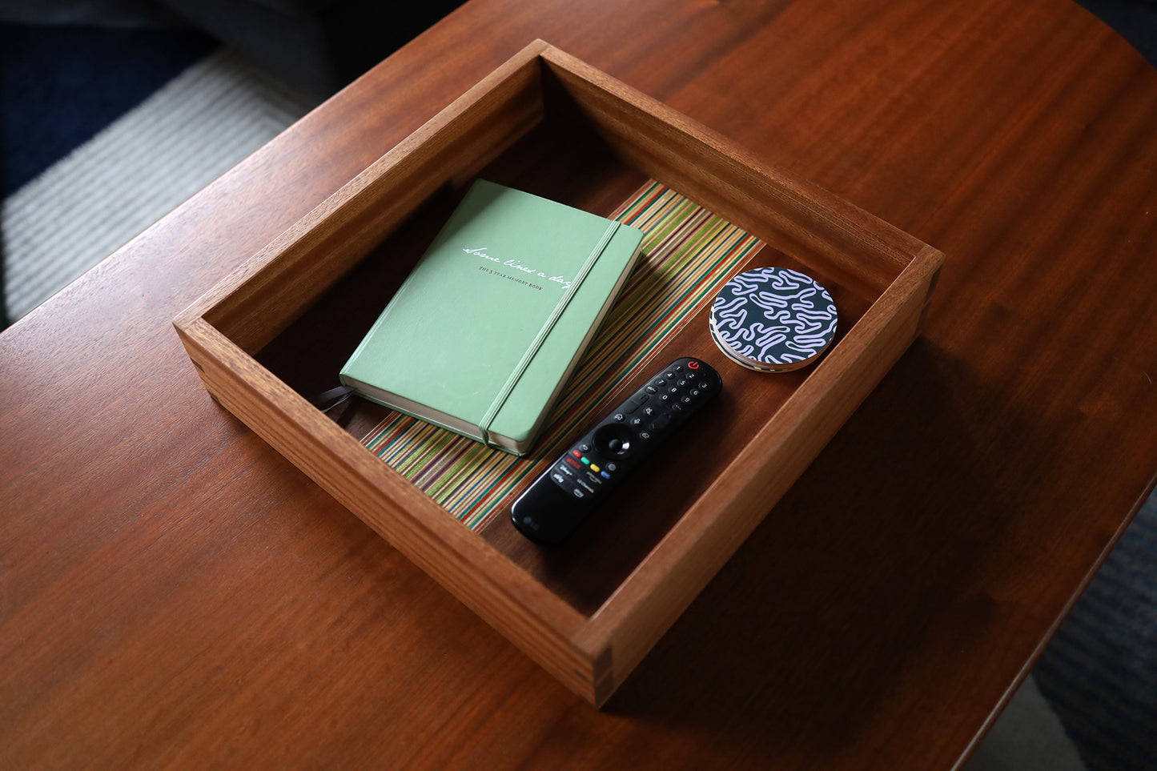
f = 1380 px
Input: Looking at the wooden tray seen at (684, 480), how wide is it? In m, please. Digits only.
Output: 0.389
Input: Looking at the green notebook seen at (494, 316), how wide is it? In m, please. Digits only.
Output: 0.129
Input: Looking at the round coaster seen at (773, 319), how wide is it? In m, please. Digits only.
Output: 0.085
